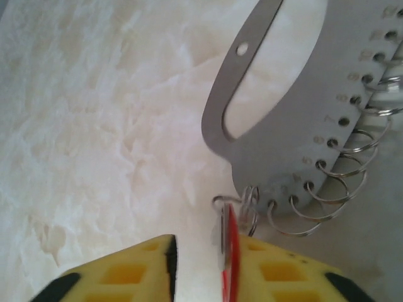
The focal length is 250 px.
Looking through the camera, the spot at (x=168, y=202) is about 15 centimeters away.
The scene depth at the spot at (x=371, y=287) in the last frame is 9 centimeters.
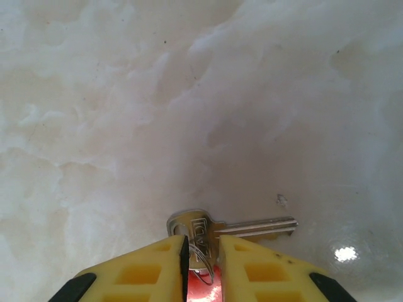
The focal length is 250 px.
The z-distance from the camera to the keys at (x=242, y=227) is 10 centimeters.
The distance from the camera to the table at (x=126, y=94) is 11 centimeters.
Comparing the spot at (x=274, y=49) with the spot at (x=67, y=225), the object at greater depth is the spot at (x=67, y=225).
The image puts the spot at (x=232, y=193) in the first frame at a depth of 13 centimeters.
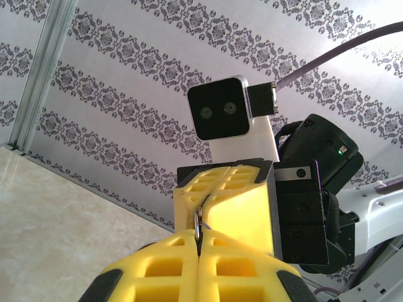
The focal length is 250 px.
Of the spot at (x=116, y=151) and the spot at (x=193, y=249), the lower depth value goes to the spot at (x=193, y=249).
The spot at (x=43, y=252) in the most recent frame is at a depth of 40 centimeters.
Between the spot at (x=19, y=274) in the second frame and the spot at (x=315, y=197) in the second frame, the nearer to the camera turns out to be the spot at (x=315, y=197) in the second frame.
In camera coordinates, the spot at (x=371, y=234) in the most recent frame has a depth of 26 centimeters.
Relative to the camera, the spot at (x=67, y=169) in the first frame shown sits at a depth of 22 centimeters.
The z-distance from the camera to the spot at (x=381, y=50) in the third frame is 56 centimeters.
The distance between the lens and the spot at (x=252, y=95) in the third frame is 18 centimeters.
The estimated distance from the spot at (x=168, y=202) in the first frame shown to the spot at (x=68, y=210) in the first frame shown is 11 centimeters.
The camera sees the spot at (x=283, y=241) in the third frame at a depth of 16 centimeters.
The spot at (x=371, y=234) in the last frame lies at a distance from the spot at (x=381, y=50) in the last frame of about 49 centimeters.
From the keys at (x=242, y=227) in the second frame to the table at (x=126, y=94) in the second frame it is 7 centimeters.
